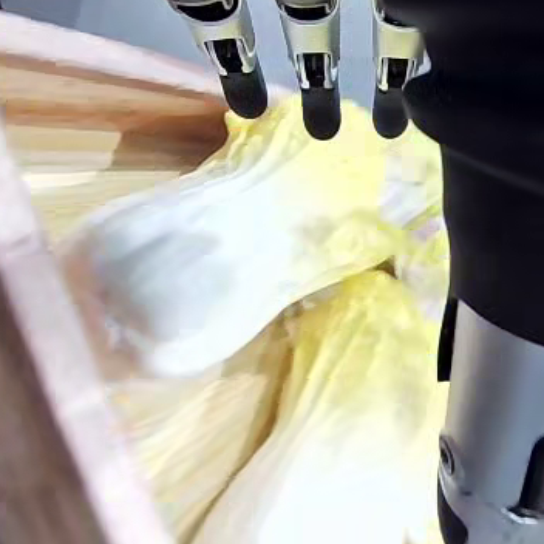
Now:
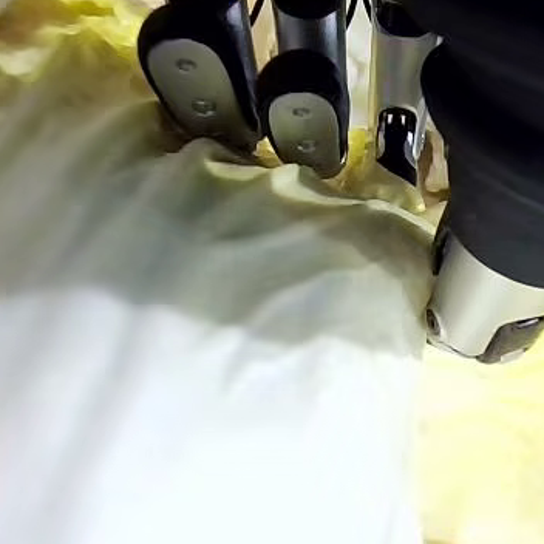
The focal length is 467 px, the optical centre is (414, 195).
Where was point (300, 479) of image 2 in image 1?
out of view
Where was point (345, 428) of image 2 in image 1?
out of view
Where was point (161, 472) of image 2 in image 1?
out of view
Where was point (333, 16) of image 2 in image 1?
on the gripper
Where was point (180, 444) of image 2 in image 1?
out of view
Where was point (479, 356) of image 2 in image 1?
on the gripper
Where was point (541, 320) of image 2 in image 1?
on the gripper
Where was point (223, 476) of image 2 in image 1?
out of view
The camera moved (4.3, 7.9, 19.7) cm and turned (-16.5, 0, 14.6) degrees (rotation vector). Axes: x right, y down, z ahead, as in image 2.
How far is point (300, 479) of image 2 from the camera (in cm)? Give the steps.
Same point in image 1: out of view, so can't triangulate
Depth ~ 8.6 cm
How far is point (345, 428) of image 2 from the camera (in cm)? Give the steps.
Same point in image 1: out of view, so can't triangulate
Depth ~ 9.0 cm
